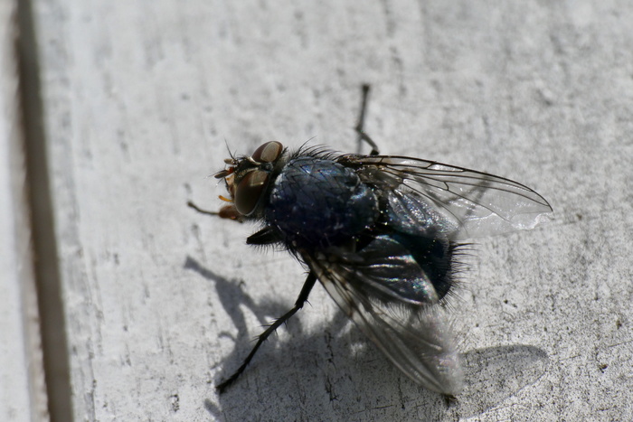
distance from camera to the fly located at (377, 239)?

About 1.5 in

